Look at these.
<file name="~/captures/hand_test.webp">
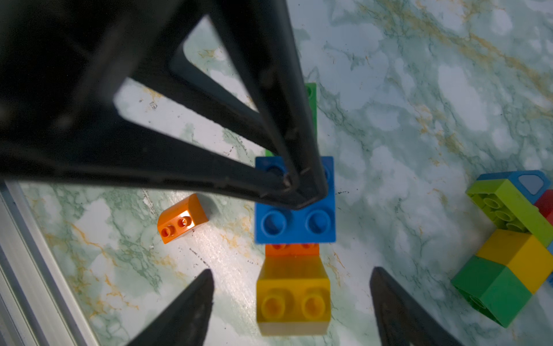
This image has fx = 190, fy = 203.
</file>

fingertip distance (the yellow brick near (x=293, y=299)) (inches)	0.8
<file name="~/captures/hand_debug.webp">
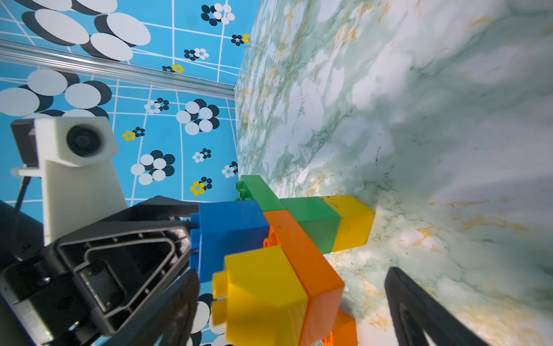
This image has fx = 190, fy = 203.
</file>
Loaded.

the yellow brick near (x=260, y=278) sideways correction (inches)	left 0.5
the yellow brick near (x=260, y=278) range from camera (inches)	3.2
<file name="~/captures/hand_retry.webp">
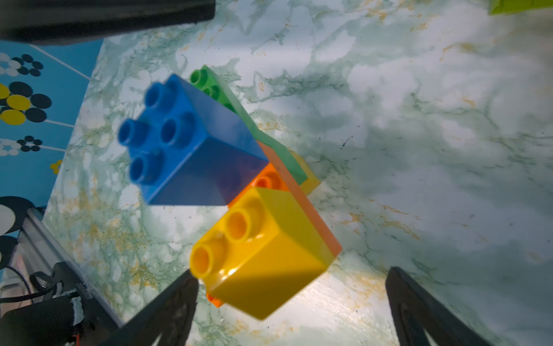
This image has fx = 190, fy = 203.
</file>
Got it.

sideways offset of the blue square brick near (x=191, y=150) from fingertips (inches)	left 1.1
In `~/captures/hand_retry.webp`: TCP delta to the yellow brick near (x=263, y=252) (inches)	left 0.3; up 1.7; back 0.9
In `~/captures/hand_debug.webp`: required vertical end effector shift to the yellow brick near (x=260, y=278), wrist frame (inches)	up 0.5
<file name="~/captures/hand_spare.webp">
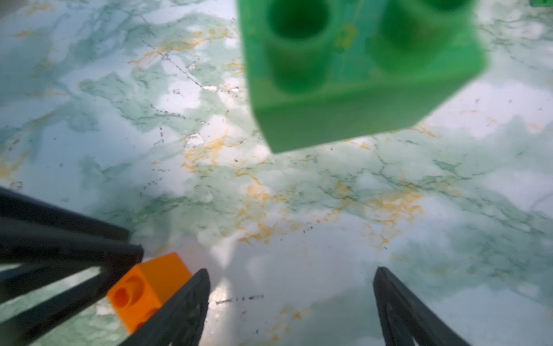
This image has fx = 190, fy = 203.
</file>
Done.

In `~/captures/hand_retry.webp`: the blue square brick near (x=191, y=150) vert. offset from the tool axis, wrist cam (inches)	up 2.7
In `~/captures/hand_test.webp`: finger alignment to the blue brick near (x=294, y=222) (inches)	right 0.1; up 1.6
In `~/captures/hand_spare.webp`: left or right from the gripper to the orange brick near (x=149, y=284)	left
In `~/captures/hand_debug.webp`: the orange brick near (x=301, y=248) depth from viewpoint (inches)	4.0
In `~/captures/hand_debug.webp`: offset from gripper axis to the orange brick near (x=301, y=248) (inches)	right 0.3; up 0.3
